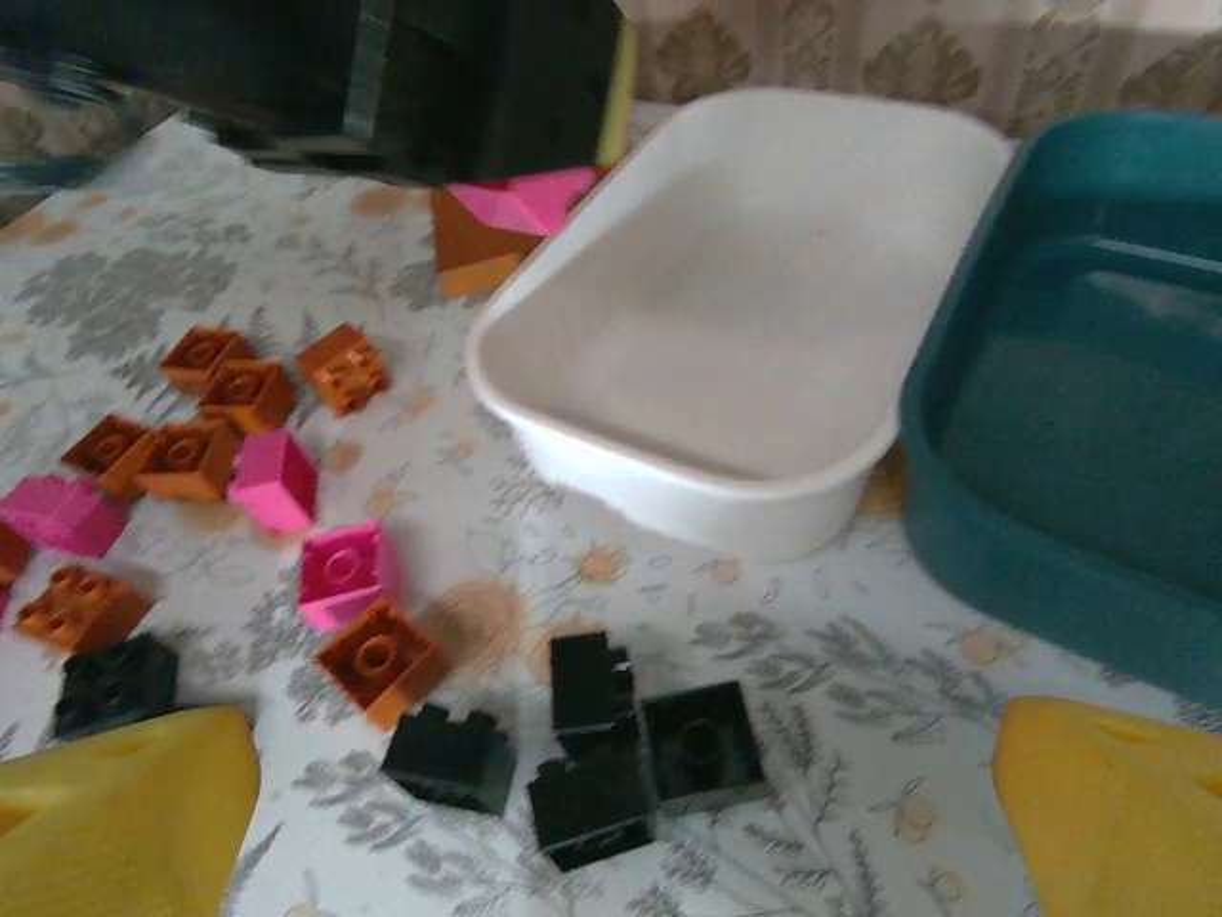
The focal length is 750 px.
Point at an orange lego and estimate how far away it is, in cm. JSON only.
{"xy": [384, 660], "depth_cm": 26.1}
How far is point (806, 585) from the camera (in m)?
0.273
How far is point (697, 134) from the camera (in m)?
0.382
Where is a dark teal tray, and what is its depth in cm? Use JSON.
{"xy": [1062, 400], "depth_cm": 30.6}
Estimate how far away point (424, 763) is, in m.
0.218
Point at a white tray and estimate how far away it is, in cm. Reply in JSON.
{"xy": [694, 358], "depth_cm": 35.1}
